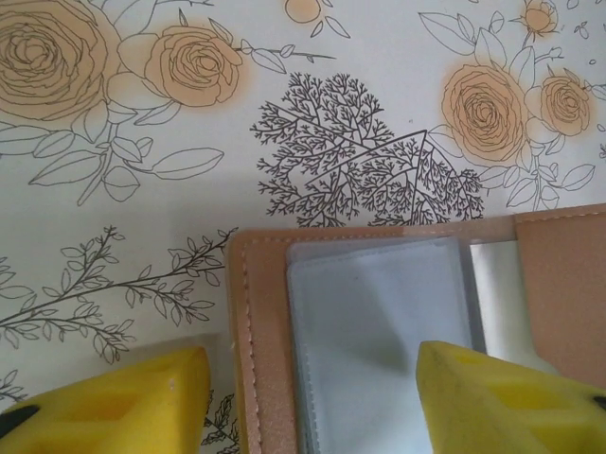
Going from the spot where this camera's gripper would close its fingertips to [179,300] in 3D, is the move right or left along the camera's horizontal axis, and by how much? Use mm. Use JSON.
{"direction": "left", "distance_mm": 37}

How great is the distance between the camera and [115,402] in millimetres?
73

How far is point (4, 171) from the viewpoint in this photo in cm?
9.4

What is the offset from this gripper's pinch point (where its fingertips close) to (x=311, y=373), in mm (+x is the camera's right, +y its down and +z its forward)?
(0, 4, 3)

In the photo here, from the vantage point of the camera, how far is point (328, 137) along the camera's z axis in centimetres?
12.0

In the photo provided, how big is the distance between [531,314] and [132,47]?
15.2 cm

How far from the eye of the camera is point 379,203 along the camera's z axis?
0.122 metres

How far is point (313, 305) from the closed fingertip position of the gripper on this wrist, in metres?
0.014

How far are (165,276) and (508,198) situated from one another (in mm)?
123

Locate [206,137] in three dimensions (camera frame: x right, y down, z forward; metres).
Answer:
(-0.030, -0.027, 0.109)

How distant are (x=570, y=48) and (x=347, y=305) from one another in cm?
15.2

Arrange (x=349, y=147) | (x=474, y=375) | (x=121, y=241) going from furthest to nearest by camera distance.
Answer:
(x=349, y=147) → (x=121, y=241) → (x=474, y=375)

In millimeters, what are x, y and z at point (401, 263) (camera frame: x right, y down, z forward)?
(28, 11, 110)

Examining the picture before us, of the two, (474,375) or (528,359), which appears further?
(528,359)

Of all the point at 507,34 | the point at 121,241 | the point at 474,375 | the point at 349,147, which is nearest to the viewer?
the point at 474,375

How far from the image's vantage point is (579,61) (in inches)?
6.19

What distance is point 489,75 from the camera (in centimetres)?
14.3

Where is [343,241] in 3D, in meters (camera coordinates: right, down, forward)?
(0.010, 0.004, 0.104)

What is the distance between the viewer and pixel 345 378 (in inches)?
3.94

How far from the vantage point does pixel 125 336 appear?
0.097 m

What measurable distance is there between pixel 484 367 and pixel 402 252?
0.042 meters

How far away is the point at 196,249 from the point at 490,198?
0.344ft

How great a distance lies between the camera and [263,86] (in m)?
0.116

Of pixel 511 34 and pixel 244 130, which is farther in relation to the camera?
pixel 511 34

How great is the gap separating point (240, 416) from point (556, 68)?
17.7 cm

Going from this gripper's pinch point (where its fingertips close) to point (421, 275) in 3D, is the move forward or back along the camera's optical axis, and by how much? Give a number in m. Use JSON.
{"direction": "forward", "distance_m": 0.019}

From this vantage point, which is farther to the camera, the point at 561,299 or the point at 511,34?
the point at 511,34
